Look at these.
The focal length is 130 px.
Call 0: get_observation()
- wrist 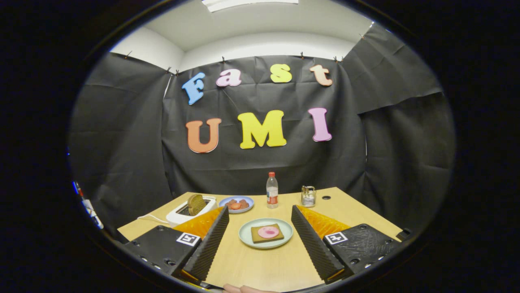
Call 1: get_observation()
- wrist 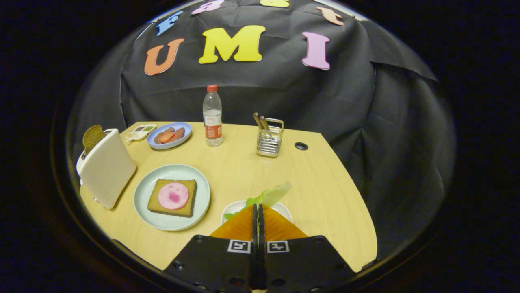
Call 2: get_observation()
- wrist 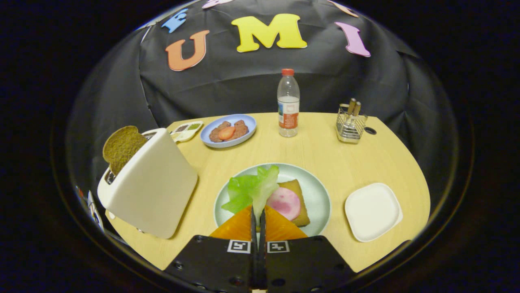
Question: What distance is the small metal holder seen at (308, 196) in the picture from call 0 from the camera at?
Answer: ~24.6 in

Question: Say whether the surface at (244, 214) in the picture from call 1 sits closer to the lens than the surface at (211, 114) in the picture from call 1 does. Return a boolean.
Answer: true

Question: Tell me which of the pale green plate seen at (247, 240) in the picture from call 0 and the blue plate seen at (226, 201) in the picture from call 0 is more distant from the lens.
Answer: the blue plate

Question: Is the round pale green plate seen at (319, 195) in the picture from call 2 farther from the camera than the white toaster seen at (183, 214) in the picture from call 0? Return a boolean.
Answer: false

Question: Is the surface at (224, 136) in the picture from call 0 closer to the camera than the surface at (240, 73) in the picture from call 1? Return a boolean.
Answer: false

